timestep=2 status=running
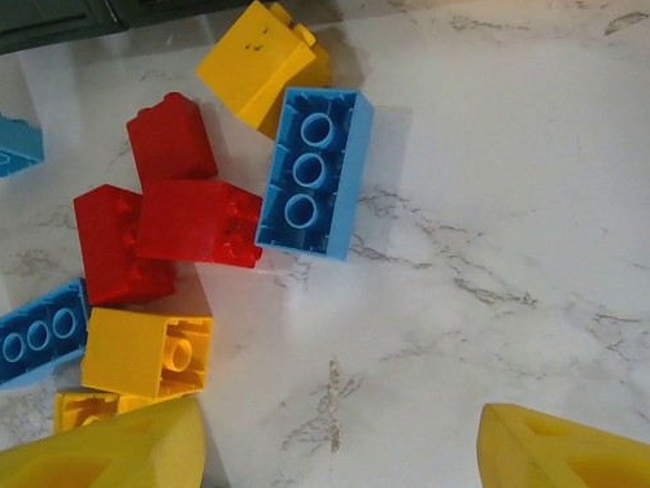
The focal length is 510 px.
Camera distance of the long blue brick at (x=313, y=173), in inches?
7.8 inches
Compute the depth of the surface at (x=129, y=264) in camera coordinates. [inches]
8.3 inches
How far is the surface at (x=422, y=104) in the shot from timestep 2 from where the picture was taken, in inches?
8.0 inches
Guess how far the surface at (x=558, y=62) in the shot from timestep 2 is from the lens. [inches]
7.3 inches
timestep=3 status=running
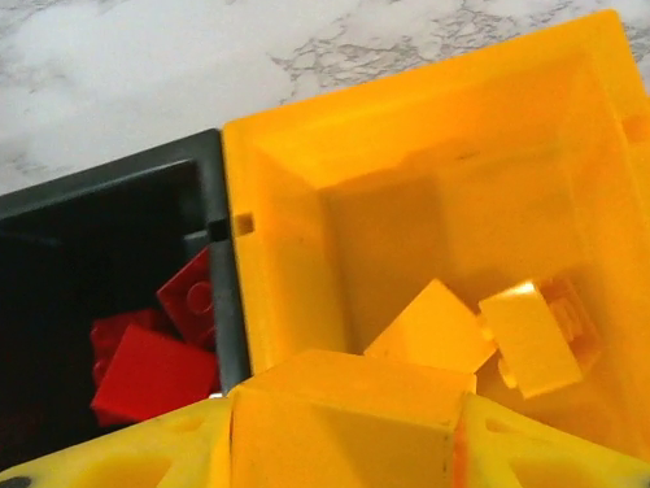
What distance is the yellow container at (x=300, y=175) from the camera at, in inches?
7.7 inches
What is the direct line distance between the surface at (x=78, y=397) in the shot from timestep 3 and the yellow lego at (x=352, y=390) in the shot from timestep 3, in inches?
7.1 inches
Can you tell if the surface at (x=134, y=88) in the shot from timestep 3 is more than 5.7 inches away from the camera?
yes
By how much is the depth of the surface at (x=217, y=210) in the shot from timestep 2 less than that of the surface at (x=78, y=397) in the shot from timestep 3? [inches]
1.3 inches
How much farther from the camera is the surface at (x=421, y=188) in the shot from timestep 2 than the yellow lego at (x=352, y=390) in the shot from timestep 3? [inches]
4.3 inches
